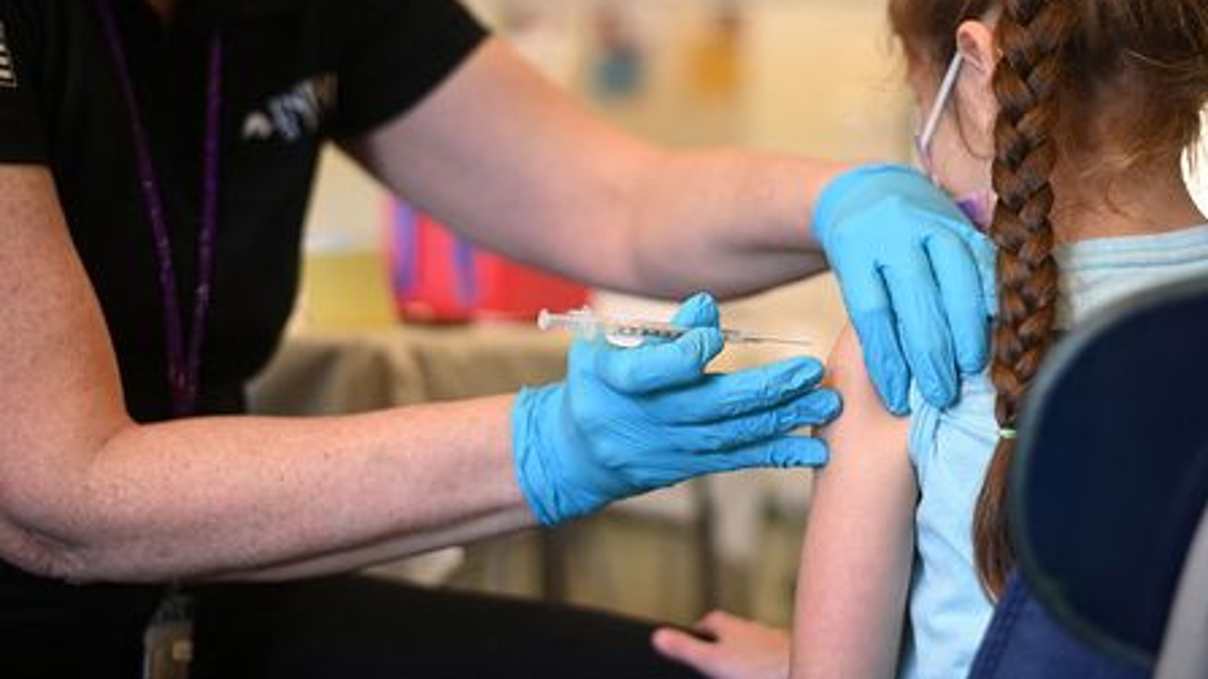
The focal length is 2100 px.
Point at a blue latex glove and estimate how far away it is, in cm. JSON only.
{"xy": [660, 417], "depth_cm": 107.4}
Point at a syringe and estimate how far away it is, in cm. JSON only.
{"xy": [641, 328], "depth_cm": 111.3}
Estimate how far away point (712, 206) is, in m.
1.402
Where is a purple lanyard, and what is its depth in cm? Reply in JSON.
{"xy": [155, 212], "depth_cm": 127.3}
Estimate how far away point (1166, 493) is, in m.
0.872
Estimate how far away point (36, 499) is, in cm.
111.5
